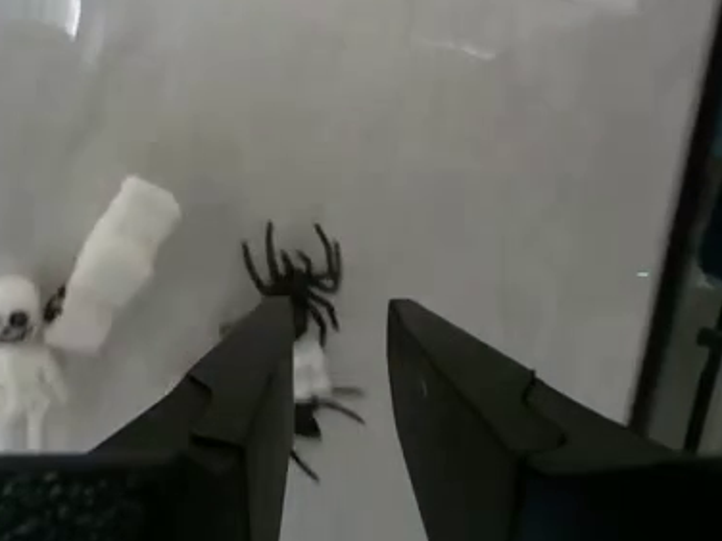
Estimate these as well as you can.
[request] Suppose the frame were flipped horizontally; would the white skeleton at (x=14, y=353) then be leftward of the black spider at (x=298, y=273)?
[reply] no
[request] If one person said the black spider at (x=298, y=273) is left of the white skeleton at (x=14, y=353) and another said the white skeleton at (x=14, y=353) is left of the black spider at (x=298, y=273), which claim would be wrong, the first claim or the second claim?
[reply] the first claim
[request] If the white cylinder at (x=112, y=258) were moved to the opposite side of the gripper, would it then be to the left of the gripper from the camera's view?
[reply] no
